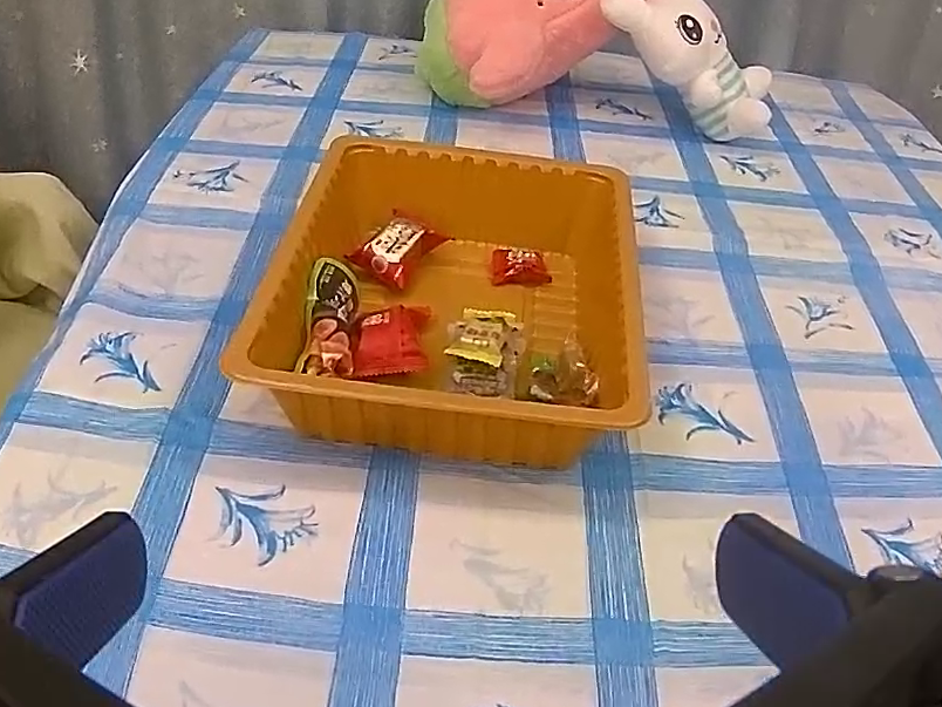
Would light from a torch held at the pink plush toy have to travel left or right across the picture to reach the white plush rabbit?
Answer:
Right.
To check whether a tray fits between them, you run a ruler from the pink plush toy toward the white plush rabbit. Which way in the picture does it point, right or left?
Answer:
Right.
